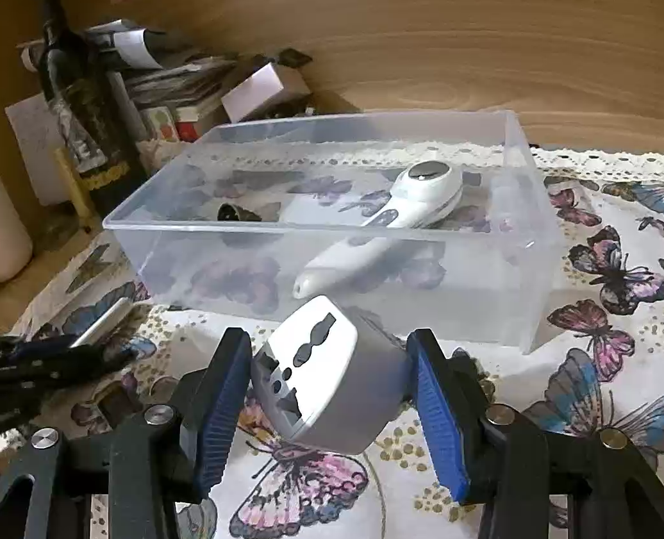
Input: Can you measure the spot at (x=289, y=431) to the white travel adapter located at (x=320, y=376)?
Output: 1.8 centimeters
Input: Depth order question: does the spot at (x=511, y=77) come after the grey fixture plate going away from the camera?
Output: I don't see the grey fixture plate anywhere in the frame.
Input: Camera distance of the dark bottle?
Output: 29.5 centimeters
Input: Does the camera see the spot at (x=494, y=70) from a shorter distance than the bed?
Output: I can't see the bed here.
